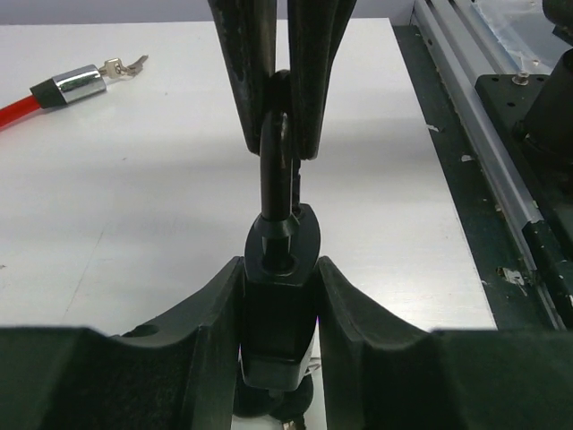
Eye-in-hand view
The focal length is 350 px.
spatial distance pixel column 128, row 82 to pixel column 132, row 60 (cm): 5
spatial distance pixel column 123, row 228 to pixel column 80, row 44 (cm): 31
spatial distance pixel column 39, row 245 to pixel column 372, row 26 (cm): 41
pixel column 123, row 228/pixel column 372, row 26 farther from lens: pixel column 372, row 26
proximity winner pixel column 128, row 82 vs pixel column 39, row 245: pixel column 39, row 245
pixel column 80, row 44 minus pixel column 132, row 251 depth (cm): 19
sensor-to-pixel column 132, row 60 distance (cm): 38
